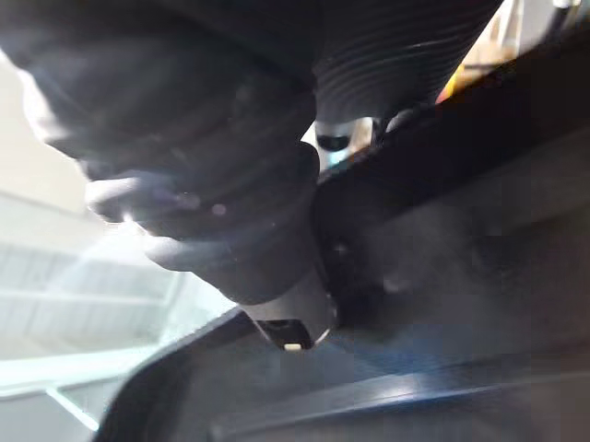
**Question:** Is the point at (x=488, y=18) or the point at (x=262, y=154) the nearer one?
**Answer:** the point at (x=262, y=154)

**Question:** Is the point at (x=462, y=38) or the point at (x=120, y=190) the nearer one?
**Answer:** the point at (x=120, y=190)

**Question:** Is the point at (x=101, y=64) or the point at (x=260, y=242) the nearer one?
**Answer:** the point at (x=101, y=64)

